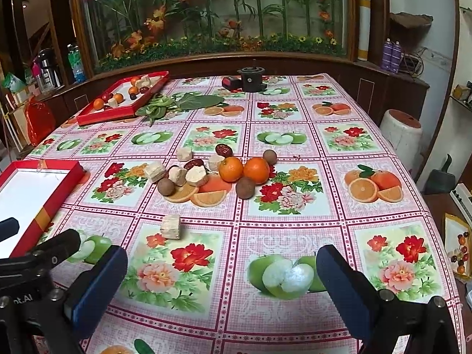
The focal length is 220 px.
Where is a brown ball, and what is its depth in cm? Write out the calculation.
Location: (245, 185)
Edges: (245, 176), (245, 199)
Apparent size = 199 − 176 = 23 px
Physical size ≈ 2.3 cm
Distance = focal length × physical size / apparent size = 220 × 2.3 / 23 = 22.0 cm
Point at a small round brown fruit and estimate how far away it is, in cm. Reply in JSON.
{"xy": [269, 155], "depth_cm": 26.5}
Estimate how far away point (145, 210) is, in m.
0.23
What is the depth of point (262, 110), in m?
0.40
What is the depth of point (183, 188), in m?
0.26
